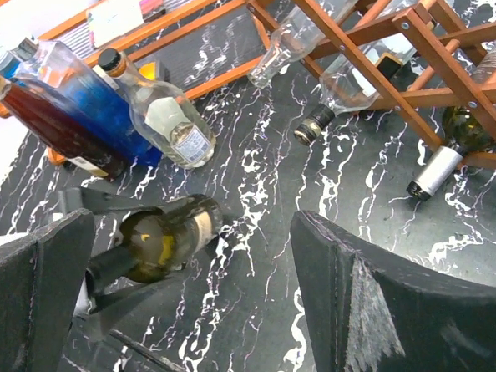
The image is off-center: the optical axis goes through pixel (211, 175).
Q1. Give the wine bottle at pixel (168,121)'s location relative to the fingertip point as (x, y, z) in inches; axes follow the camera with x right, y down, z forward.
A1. (-2.2, -3.7, 14.6)

